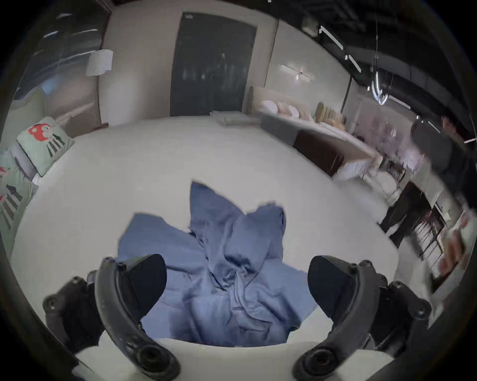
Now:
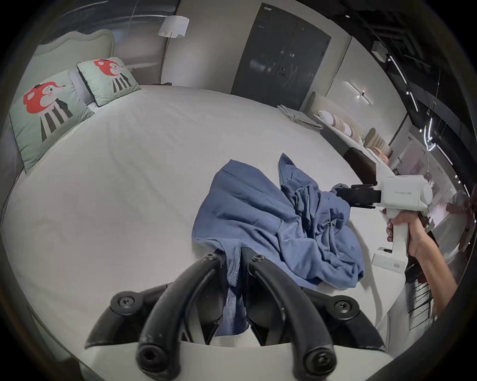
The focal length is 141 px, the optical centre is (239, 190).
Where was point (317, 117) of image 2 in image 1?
[260, 110]
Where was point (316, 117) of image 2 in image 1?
[259, 110]
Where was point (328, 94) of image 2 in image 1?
[266, 83]
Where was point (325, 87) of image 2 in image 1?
[262, 78]
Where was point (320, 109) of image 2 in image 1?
[262, 100]
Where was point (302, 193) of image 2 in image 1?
[209, 231]
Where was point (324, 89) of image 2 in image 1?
[261, 80]
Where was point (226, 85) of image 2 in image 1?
[164, 107]
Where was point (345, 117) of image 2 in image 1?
[289, 101]
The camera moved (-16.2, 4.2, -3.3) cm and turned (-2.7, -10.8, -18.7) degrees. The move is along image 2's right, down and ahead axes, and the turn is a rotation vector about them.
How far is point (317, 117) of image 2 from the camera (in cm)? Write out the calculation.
In image 1: (260, 110)
Lens distortion: too large to triangulate
Estimated depth ≈ 215.8 cm
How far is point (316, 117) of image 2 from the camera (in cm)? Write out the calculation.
In image 1: (259, 110)
Lens distortion: too large to triangulate
Estimated depth ≈ 216.0 cm
